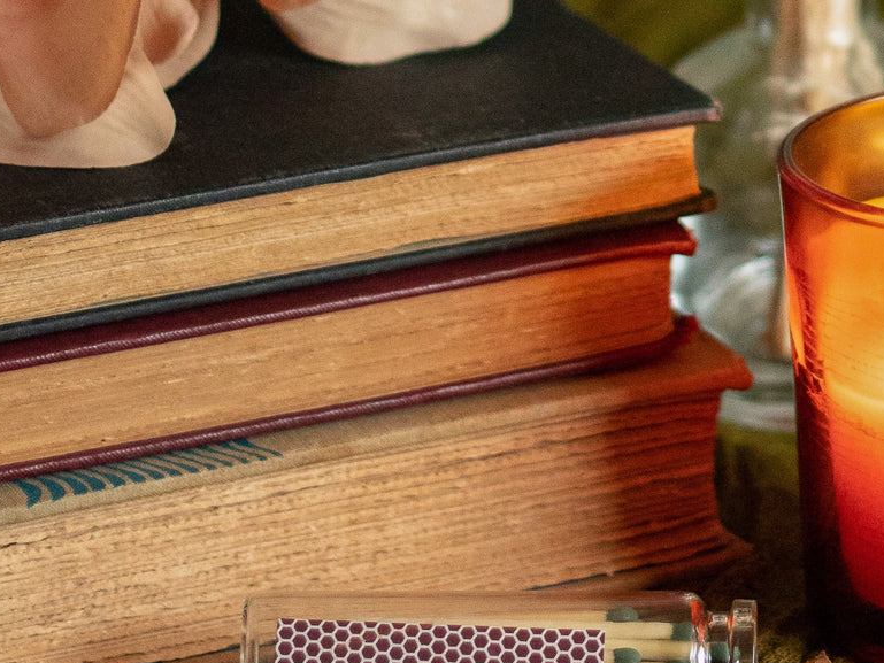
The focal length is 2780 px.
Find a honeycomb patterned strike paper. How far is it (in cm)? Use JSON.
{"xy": [438, 662], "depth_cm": 32.5}
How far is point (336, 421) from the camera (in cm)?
35.1
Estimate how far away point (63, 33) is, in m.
0.342
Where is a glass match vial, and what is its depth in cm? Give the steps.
Position in the image: (497, 662)
Endpoints: (243, 662), (751, 662)
Size in pixels = 751 - 243 = 508 px
True size ≈ 6.0 cm
Distance from the camera = focal length × true size / size in pixels = 2780 × 6.0 / 508 = 32.8 cm
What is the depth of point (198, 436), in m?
0.345
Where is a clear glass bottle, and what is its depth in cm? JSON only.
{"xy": [763, 105], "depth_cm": 41.3}
